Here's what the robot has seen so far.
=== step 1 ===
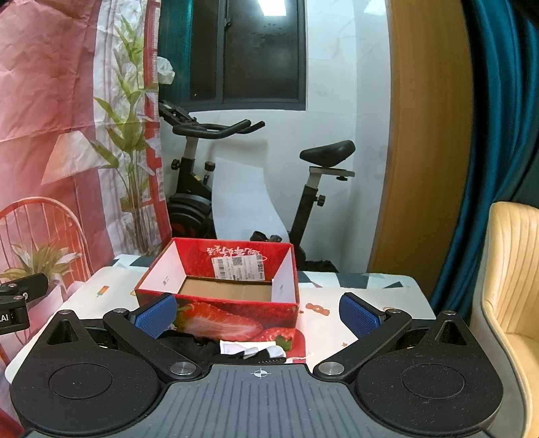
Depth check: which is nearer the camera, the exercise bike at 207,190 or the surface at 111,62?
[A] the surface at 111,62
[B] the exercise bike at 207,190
[A] the surface at 111,62

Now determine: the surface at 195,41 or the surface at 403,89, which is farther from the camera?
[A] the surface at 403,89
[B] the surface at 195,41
[B] the surface at 195,41

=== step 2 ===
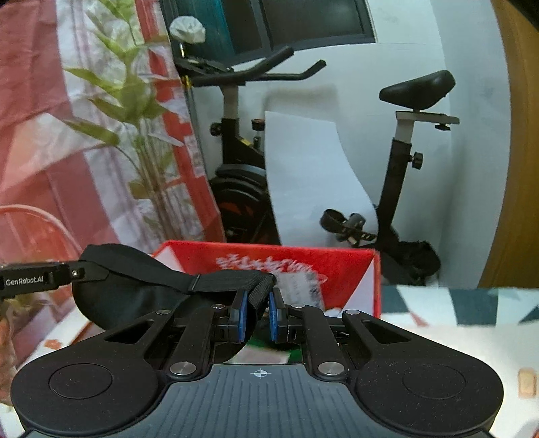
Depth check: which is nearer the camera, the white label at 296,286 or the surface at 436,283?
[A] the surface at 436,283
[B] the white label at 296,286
[B] the white label at 296,286

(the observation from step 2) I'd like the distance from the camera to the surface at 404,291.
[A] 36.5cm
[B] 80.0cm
[A] 36.5cm

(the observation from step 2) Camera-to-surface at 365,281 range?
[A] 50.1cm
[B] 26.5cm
[B] 26.5cm

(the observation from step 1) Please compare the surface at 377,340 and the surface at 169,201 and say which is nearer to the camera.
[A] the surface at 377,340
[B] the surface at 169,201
[A] the surface at 377,340

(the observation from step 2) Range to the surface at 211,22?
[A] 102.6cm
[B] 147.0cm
[A] 102.6cm

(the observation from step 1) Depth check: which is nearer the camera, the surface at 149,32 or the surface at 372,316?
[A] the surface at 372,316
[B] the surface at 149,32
[A] the surface at 372,316

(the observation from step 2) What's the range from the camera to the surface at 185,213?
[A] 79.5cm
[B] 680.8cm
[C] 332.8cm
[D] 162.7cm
[A] 79.5cm

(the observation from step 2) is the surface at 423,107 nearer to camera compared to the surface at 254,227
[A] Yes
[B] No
[A] Yes

